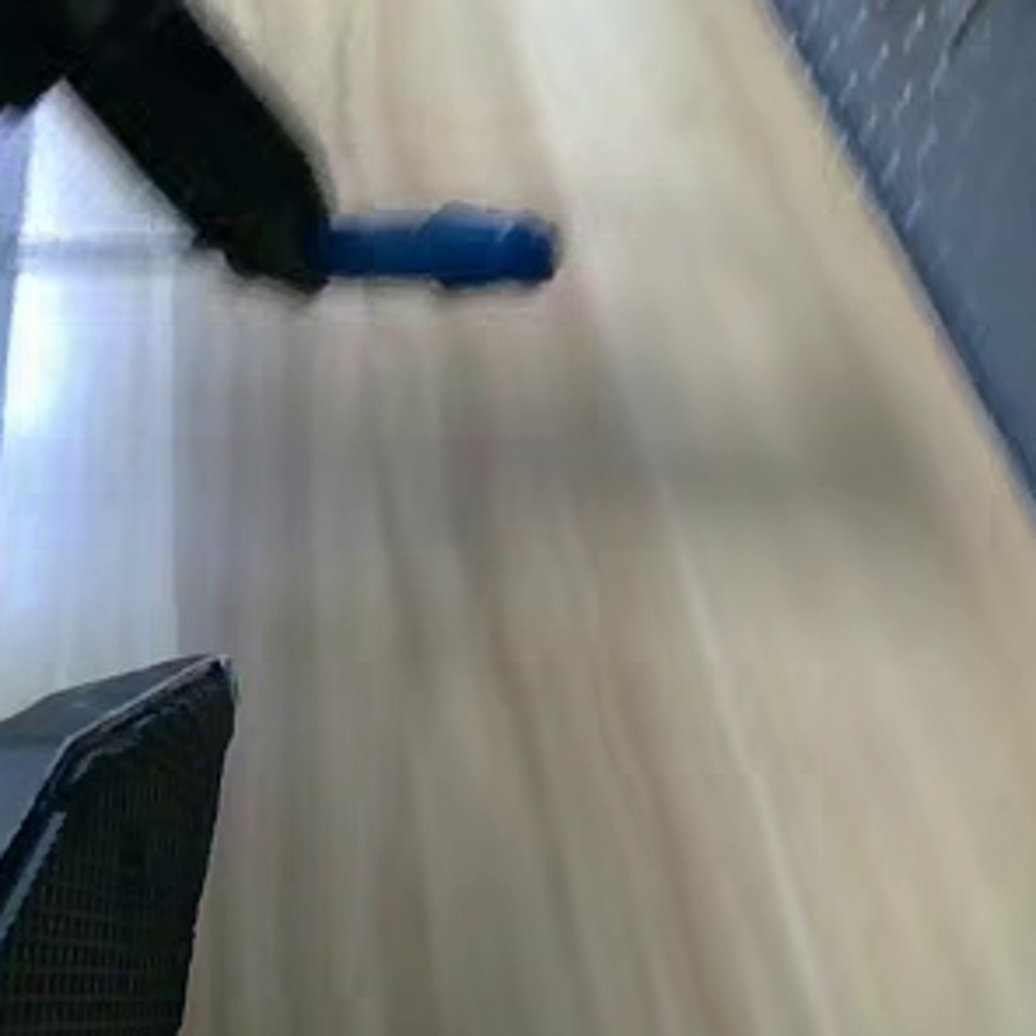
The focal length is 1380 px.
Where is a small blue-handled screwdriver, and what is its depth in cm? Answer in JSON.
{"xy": [463, 246], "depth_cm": 33.9}
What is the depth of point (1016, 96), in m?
0.380
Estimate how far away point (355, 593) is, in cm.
36.8
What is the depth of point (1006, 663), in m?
0.350
